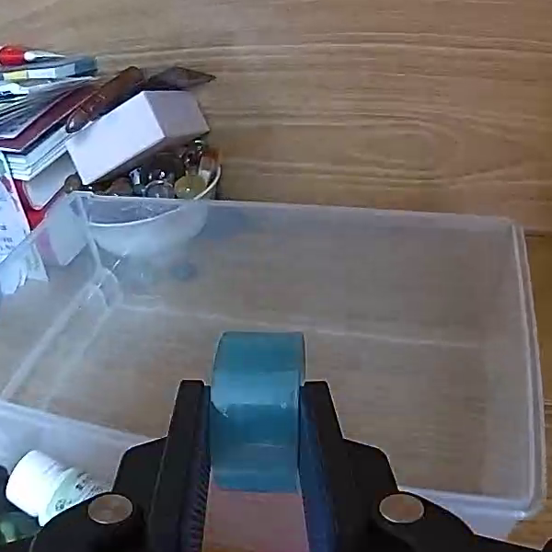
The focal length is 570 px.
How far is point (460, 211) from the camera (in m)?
0.382
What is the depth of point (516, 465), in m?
0.168
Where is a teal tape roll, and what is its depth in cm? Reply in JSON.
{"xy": [255, 366], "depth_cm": 12.1}
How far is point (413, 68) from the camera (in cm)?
34.0
